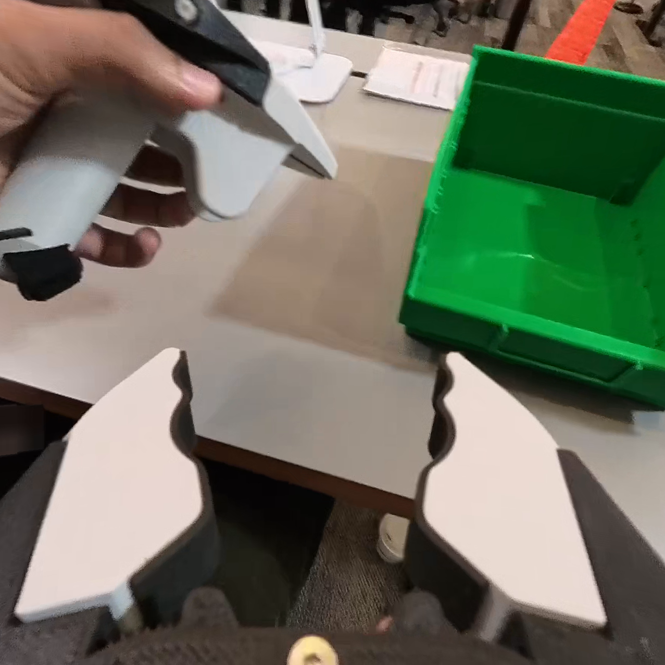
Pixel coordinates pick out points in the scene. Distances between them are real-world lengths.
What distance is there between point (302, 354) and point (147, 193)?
0.134 m

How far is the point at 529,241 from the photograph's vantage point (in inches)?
15.77

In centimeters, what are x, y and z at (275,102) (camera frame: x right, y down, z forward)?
(-2.3, -8.9, 17.6)

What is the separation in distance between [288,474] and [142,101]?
0.622ft

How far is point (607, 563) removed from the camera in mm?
65

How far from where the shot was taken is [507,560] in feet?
0.213

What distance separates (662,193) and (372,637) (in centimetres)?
48.6

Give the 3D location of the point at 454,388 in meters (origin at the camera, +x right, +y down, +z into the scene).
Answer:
(0.031, 0.016, 0.109)

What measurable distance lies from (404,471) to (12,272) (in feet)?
0.684

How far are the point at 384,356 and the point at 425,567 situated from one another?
22.6cm

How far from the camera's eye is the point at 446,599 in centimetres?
6.7

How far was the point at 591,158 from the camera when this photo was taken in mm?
445

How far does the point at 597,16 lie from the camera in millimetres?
2587

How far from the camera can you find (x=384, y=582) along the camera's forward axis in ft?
2.702

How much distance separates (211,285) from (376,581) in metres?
0.769

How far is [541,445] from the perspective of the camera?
91mm

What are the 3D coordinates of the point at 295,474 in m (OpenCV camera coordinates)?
(-0.022, 0.085, 0.238)

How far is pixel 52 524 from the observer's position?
2.58 inches
